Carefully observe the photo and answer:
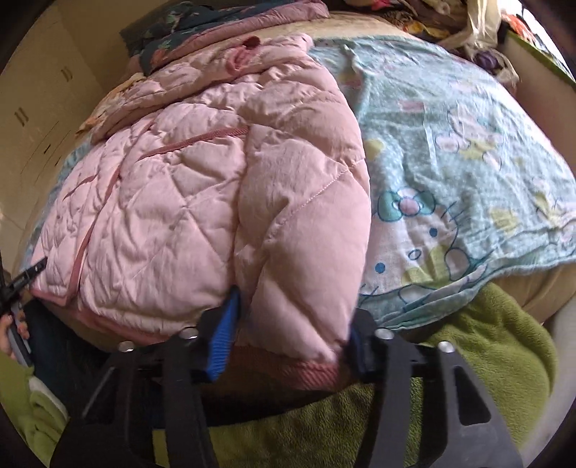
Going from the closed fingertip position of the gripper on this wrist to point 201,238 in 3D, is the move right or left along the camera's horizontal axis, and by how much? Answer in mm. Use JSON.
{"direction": "left", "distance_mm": 53}

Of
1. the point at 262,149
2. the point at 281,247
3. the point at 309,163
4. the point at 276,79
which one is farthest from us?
the point at 276,79

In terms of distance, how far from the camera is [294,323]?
3.42 inches

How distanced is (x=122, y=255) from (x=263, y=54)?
0.341 meters

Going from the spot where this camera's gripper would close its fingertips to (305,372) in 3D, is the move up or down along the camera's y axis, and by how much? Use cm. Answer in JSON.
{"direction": "down", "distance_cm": 2.1}

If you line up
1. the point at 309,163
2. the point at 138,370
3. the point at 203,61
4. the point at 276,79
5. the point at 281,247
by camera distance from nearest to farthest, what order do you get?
the point at 138,370 < the point at 281,247 < the point at 309,163 < the point at 276,79 < the point at 203,61

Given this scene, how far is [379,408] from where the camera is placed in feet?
0.137

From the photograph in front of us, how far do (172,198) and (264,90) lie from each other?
150mm

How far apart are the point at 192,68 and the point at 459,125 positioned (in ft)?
1.390

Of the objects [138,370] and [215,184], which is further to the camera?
[215,184]

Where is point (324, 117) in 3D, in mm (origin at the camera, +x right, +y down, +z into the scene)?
(29, -92, 152)

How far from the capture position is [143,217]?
0.145 meters

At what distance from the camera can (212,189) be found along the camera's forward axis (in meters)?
0.146

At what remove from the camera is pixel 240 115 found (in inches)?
7.41

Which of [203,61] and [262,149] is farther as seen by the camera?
[203,61]

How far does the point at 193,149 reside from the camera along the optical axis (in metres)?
0.171

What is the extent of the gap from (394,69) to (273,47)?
8.11 inches

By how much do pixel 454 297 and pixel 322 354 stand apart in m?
0.089

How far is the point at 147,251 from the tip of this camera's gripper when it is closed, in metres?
0.100

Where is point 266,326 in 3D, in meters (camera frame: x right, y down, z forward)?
(-0.009, 0.040, 0.093)

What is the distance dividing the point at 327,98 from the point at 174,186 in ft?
0.491

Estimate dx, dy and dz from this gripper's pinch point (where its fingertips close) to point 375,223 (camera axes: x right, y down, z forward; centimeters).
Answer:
(6.0, -4.6, 1.4)

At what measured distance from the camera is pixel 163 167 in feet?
0.562

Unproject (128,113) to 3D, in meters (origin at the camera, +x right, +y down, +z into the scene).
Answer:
(-0.300, -0.234, 0.290)

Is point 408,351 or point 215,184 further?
point 215,184

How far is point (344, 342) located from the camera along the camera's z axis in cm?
8.3

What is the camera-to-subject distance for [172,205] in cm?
14.5
